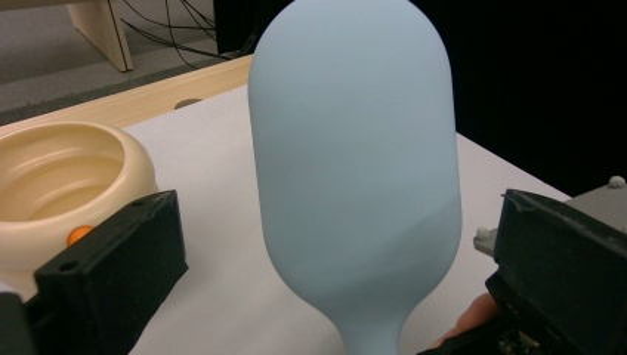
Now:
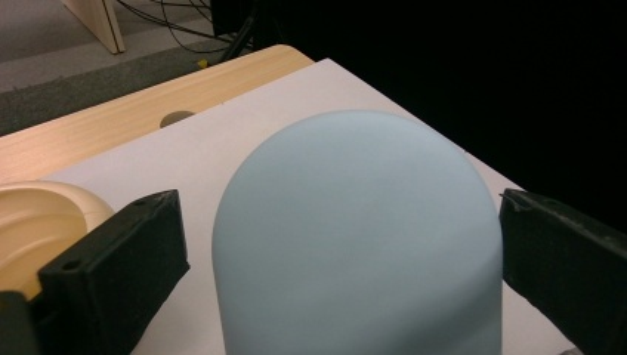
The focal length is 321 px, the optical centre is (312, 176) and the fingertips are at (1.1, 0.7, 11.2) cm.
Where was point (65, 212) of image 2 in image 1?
[103, 153]
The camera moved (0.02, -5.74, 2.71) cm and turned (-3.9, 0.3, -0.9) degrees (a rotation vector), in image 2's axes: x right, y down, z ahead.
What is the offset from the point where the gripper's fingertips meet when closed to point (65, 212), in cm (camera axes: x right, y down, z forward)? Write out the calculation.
Match in image 1: (103, 153)
Lens distortion: small
Corrected for the turn = (103, 153) rotated by (3.9, -0.3, 0.9) degrees = (100, 127)
Parallax in y = 127 - 212 = -85 px
Pixels from centre = 127 - 176 = -49 px
Depth = (focal length · move down - pixels from centre · move ahead) / parallax = (321 · (-5.74) - (-49) · 2.71) / (-85) = (-1842.54 - (-132.79)) / (-85) = -1709.75 / (-85) = 20.1 cm
Right of the camera = (x - centre x) · depth / focal length = (65 - 312) · 20.1 / 321 = -15.5 cm
Down from the camera = (y - centre y) · depth / focal length = (212 - 176) · 20.1 / 321 = 2.3 cm
From the fingertips = (right, down, depth) - fingertips = (-15.5, 2.3, 20.1) - (1.1, 0.7, 11.2) = (-16.6, 1.6, 8.9) cm
Would closing now pinch that exact spot? no
